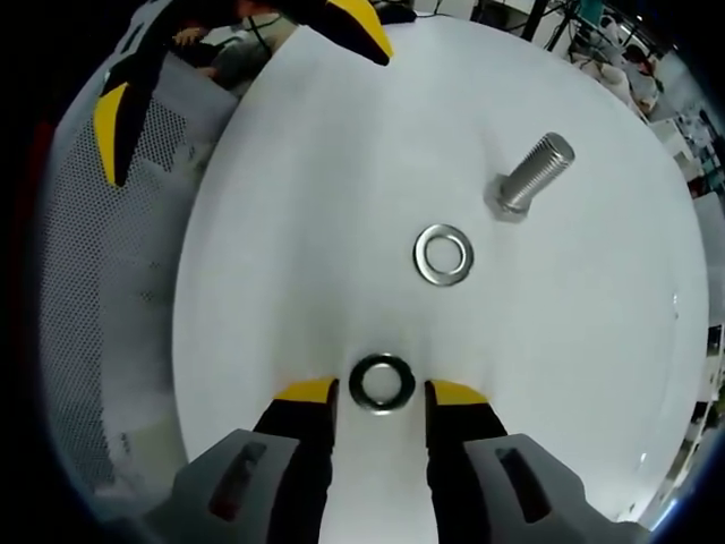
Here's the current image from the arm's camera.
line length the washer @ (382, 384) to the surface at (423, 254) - 77 mm
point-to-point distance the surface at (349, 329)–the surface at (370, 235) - 55 mm
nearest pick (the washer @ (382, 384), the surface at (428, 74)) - the washer @ (382, 384)
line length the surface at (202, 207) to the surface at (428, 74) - 234 mm
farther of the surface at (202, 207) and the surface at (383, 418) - the surface at (202, 207)
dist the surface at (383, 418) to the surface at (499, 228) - 136 mm
